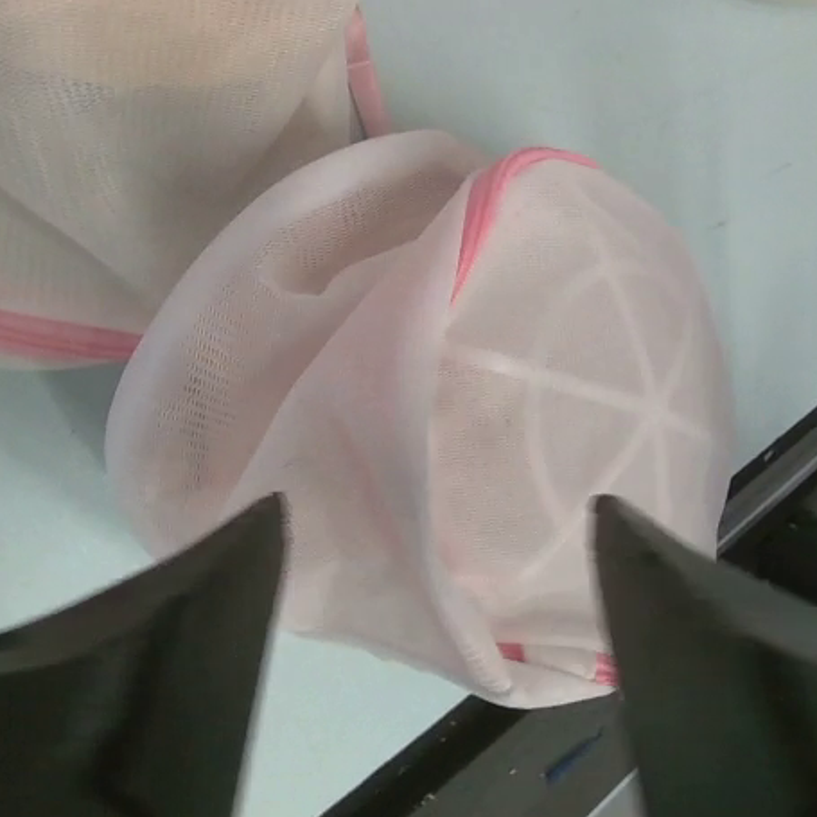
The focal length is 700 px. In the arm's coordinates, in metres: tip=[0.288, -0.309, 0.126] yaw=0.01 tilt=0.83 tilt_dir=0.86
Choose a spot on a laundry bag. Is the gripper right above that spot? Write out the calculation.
Laundry bag: pixel (435, 345)
Going straight down, the gripper lands at: (411, 502)
Gap right in the picture ≈ 0.010 m
Gap up in the picture ≈ 0.034 m
Picture right, in the arm's axes = (cos(yaw), sin(yaw)) = (cos(0.01), sin(0.01)) = (1.000, 0.010)
Picture up, in the arm's axes = (-sin(yaw), cos(yaw)) = (-0.010, 1.000)
Move = gap right · picture right + gap up · picture up = 0.010 · (1.000, 0.010) + 0.034 · (-0.010, 1.000) = (0.010, 0.034) m
New position = tip + move = (0.288, -0.309) + (0.010, 0.034) = (0.298, -0.275) m
Distance to move = √(0.010² + 0.034²) = 0.035 m
Lined up (within 0.02 m)? 0.035 ≥ 0.02, so no
